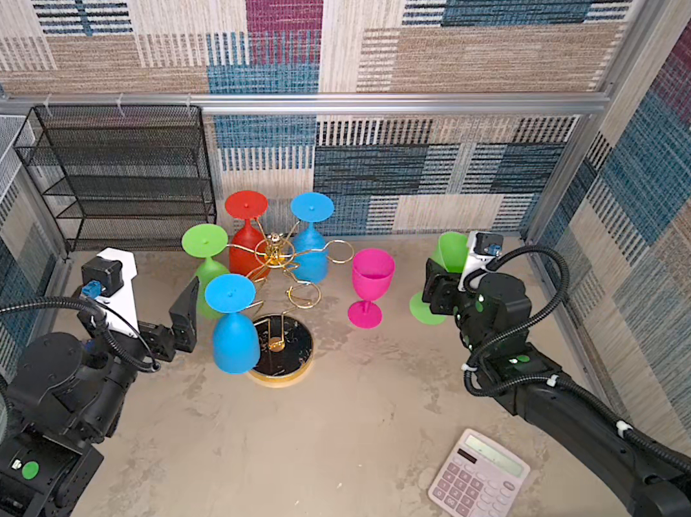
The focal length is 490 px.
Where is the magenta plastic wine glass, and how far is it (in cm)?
(372, 270), 95.6 cm
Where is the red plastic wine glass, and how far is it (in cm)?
(247, 253), 79.7 cm
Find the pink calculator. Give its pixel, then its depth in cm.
(477, 468), 84.5 cm
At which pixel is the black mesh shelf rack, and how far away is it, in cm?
(87, 165), 109.0 cm
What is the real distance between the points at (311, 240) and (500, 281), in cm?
35.1
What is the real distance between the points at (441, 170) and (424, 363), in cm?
44.7
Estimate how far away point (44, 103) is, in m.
0.927
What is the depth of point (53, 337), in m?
0.440
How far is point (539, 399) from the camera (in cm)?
57.5
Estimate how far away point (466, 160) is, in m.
1.109
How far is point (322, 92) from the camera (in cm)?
96.6
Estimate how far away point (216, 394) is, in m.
0.966
